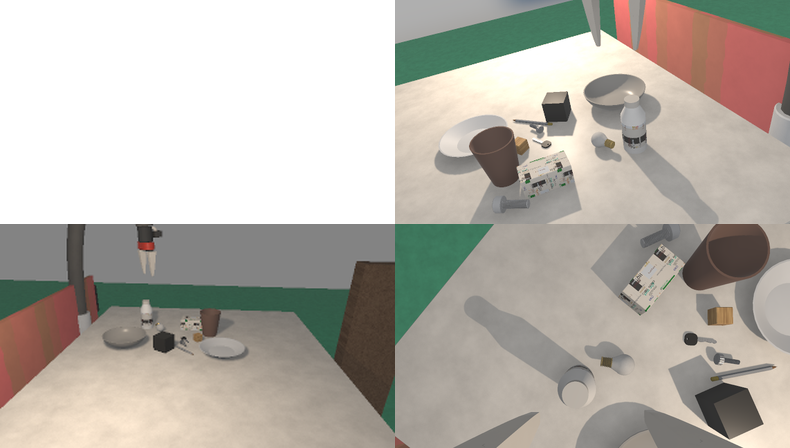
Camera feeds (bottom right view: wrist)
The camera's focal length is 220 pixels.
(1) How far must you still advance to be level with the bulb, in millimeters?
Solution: around 198 millimeters
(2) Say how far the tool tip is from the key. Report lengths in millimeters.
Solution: around 293 millimeters
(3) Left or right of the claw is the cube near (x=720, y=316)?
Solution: right
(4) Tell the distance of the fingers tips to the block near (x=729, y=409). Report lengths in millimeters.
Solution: around 269 millimeters
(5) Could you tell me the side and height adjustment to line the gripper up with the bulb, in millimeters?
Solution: 44 millimeters right; 13 millimeters up
